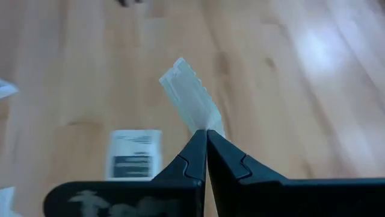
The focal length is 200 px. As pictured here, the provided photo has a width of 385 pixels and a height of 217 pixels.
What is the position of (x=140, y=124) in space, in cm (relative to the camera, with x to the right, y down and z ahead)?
(-5.5, 1.7, 20.9)

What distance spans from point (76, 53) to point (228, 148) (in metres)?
0.226

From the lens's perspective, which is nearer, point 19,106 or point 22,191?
point 22,191

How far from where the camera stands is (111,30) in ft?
0.815

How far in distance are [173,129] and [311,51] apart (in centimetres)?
23.5

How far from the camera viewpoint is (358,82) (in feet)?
0.901

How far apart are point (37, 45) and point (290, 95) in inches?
12.33

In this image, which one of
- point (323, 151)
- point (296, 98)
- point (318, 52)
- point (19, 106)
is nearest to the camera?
point (19, 106)

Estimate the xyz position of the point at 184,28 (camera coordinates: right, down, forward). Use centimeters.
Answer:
(-1.0, -10.8, 26.7)

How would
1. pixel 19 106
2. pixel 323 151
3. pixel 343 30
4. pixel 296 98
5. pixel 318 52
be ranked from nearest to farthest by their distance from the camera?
pixel 19 106
pixel 323 151
pixel 296 98
pixel 318 52
pixel 343 30

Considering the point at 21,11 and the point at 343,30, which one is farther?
the point at 343,30

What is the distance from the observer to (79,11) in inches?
9.98

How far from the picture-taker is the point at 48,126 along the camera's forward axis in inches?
7.66

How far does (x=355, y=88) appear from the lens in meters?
0.270

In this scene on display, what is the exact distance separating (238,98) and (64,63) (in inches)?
8.18

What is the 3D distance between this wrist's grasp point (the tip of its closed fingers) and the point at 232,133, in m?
0.117

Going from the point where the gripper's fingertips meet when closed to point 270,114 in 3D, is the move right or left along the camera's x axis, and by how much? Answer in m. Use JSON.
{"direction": "right", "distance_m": 0.084}

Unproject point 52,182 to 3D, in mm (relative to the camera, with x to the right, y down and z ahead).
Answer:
(-127, 69, 177)

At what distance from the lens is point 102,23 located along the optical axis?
25.1cm

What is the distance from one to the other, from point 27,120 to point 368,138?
39.0 centimetres

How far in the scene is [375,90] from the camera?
273 mm

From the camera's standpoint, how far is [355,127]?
24.5 centimetres

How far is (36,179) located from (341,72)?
1.274 ft

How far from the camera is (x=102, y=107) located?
210mm

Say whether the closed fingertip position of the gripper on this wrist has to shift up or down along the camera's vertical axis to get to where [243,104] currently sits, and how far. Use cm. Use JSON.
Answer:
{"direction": "up", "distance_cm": 2.3}

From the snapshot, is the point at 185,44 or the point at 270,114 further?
the point at 185,44

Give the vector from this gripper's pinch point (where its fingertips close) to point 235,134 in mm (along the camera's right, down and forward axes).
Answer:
(39, 12, 110)
